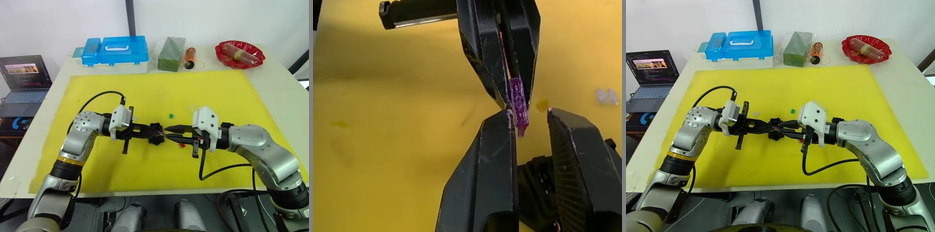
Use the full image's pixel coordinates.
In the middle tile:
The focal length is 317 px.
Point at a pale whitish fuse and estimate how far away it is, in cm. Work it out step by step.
Position in the image: (607, 96)
Edge pixels: (595, 97), (618, 97)
Size in the image = 618 − 595 = 23 px
Actual size ≈ 2.1 cm
Depth = focal length × actual size ÷ size in the image = 317 × 2.1 ÷ 23 = 28.9 cm
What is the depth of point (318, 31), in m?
0.305
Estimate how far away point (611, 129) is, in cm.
25.5
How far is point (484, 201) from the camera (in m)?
0.062
